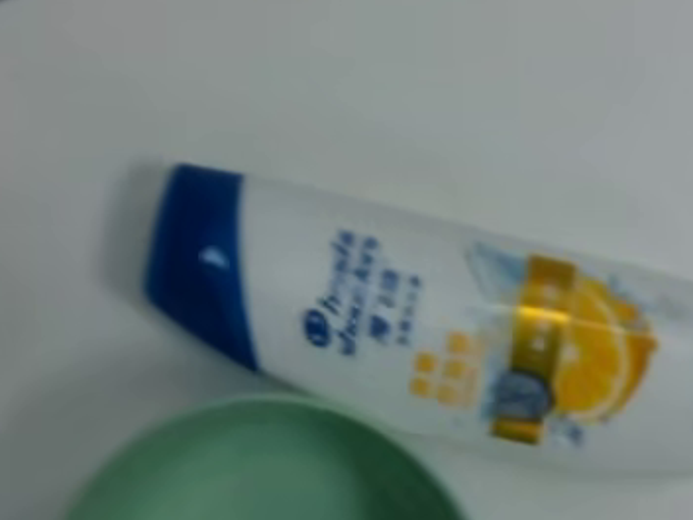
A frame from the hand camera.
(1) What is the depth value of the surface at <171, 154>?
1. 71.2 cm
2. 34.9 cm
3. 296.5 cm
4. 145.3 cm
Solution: 2.
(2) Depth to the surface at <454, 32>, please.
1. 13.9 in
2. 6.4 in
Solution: 1.
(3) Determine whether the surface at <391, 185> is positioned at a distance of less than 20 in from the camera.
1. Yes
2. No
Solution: 1.
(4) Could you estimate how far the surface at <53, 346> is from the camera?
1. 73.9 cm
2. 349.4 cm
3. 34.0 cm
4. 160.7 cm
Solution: 3.
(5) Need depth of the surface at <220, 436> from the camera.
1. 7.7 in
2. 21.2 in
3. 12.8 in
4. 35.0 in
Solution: 3.
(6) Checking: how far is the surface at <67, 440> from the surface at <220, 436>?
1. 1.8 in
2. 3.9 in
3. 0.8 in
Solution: 1.
